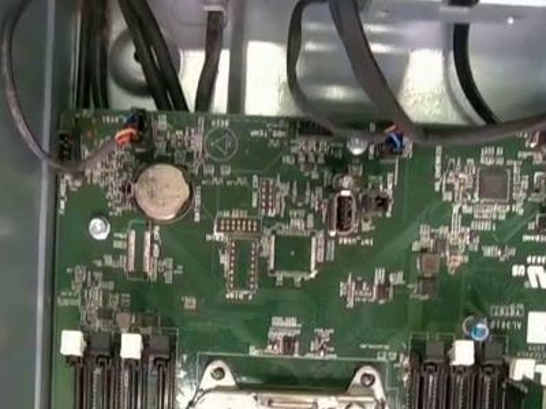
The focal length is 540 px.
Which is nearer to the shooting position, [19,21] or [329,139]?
[19,21]

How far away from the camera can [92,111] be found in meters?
0.20

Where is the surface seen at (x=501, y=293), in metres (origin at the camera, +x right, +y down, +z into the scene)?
(0.086, 0.034, 0.202)

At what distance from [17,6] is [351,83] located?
0.12 m

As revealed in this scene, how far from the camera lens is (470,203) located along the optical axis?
204 mm

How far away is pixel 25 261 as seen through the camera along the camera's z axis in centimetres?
18.1

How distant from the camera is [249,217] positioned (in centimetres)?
20.1

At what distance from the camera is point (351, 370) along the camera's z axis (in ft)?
0.65

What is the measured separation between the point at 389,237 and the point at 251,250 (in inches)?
2.03

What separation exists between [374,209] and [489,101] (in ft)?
0.21

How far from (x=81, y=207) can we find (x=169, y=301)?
0.158 ft

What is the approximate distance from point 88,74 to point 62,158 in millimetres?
44

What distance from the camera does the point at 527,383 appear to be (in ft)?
0.58

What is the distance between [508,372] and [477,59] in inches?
4.76

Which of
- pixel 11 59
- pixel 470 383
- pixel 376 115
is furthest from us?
pixel 376 115

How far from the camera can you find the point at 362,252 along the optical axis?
201 millimetres

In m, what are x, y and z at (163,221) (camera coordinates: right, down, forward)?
(-0.041, 0.006, 0.199)

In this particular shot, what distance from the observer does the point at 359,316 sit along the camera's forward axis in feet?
0.66

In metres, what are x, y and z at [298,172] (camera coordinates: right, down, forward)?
(0.009, -0.012, 0.203)

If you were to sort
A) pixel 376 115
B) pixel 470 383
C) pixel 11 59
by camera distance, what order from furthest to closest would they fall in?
pixel 376 115, pixel 470 383, pixel 11 59

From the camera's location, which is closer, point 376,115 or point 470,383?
point 470,383

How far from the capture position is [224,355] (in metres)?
0.20
